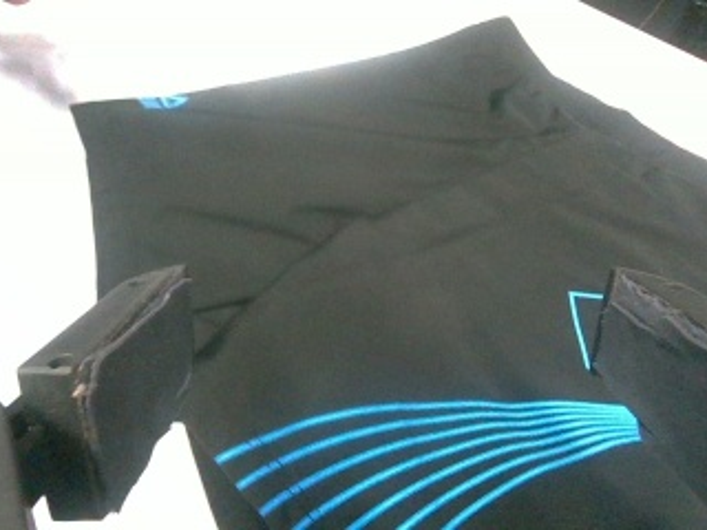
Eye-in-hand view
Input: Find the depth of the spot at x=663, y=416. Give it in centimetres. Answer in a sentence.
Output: Measured from the camera, the spot at x=663, y=416 is 7.6 cm away.
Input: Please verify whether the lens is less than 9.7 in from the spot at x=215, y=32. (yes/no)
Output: No
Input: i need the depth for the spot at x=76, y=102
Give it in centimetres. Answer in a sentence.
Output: Seen from the camera, the spot at x=76, y=102 lies at a depth of 30.1 cm.
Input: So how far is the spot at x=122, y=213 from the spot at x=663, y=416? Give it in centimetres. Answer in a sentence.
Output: As the crow flies, the spot at x=122, y=213 to the spot at x=663, y=416 is 23.6 cm.
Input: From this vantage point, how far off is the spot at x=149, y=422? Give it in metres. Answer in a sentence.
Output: The z-distance from the camera to the spot at x=149, y=422 is 0.075 m.
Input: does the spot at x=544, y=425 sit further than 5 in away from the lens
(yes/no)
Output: Yes
